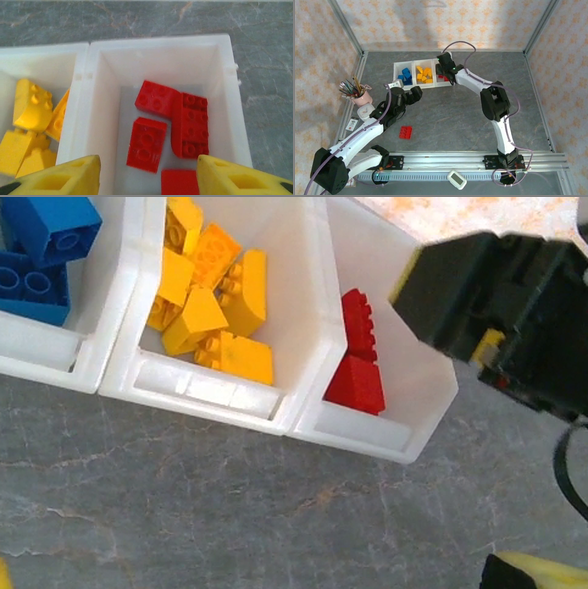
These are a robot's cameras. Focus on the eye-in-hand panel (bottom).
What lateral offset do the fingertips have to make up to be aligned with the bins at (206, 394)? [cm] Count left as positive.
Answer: 2.1
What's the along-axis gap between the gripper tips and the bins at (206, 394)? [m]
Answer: 0.175
